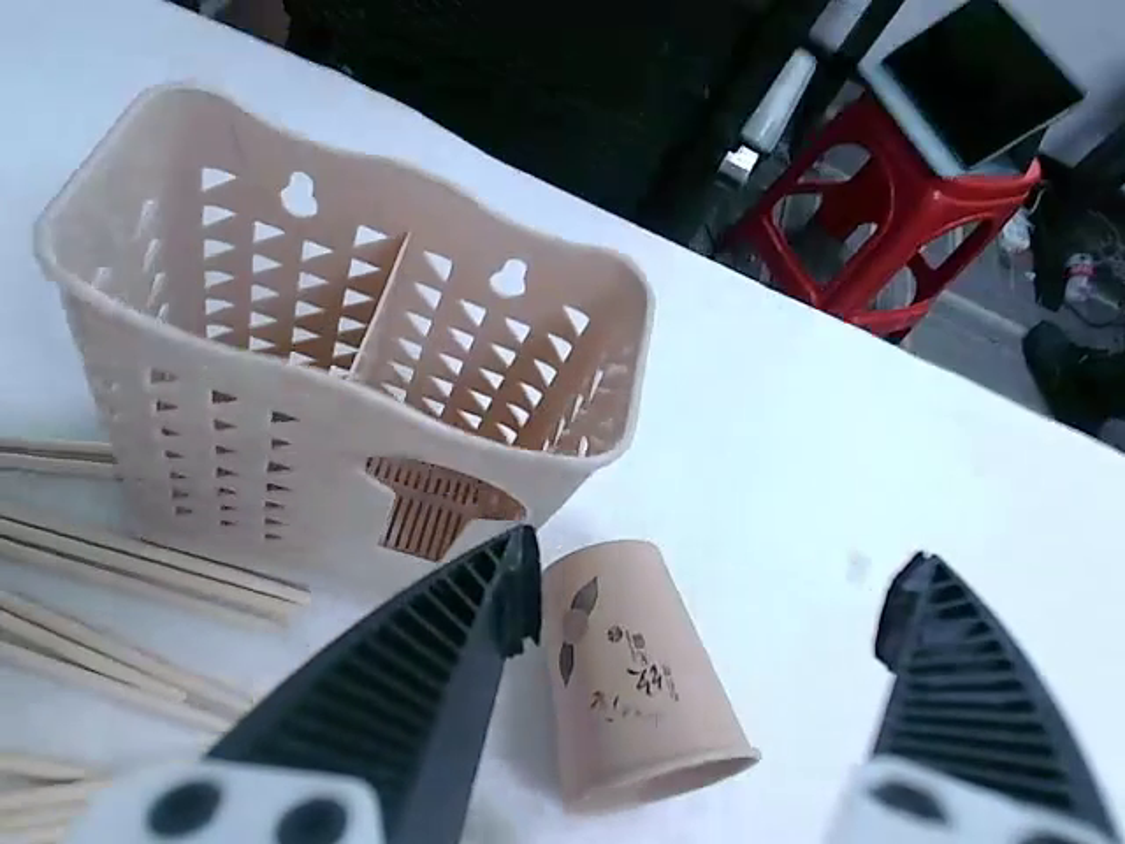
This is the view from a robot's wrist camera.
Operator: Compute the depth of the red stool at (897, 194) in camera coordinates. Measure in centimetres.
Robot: About 118.4 centimetres.
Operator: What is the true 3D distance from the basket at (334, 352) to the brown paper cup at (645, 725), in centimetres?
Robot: About 19.0 centimetres.
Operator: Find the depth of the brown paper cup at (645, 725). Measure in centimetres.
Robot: About 26.2 centimetres.
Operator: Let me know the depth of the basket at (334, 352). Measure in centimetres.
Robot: About 32.8 centimetres.
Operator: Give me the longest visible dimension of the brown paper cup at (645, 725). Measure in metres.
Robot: About 0.103 metres.
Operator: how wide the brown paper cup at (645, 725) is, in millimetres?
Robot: About 58 millimetres.
